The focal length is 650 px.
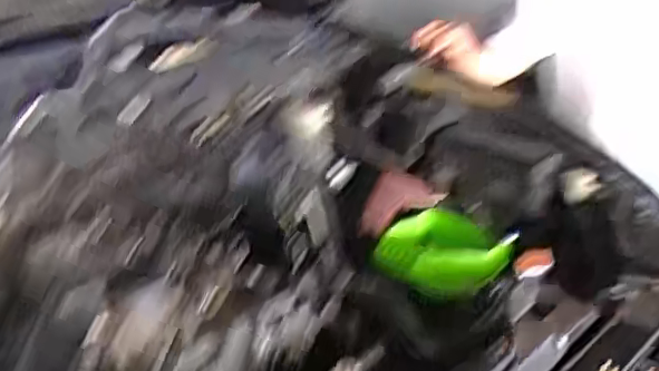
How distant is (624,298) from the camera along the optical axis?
0.901 m

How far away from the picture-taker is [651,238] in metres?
1.254

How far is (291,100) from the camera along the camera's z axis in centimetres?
132.6

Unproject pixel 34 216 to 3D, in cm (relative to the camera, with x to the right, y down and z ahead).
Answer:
(-46.4, 4.9, 102.0)

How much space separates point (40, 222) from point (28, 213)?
2.4cm

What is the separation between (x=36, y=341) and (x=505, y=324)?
2.261 ft

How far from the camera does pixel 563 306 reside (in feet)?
2.780

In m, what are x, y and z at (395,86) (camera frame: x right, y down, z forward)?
(0.130, -0.196, 1.286)

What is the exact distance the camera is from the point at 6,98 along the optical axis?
101.0 centimetres

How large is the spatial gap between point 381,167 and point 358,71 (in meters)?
0.199

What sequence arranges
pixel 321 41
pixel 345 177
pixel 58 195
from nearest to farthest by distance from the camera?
pixel 58 195
pixel 345 177
pixel 321 41

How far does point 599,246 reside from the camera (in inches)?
50.09

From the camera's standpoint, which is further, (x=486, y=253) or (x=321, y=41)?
(x=321, y=41)

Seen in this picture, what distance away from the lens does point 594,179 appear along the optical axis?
1137mm

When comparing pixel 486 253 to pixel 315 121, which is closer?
pixel 486 253

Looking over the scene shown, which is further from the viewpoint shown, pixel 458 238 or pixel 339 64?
pixel 339 64

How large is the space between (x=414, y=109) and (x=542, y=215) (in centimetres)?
32.8

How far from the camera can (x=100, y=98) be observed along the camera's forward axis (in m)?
1.040

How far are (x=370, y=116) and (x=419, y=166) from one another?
156 mm

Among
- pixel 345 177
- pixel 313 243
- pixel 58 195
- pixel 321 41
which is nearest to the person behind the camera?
pixel 58 195

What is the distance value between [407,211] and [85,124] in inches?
24.18

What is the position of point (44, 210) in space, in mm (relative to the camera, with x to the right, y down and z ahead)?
(-443, 38, 1009)

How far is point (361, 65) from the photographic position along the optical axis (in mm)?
1298
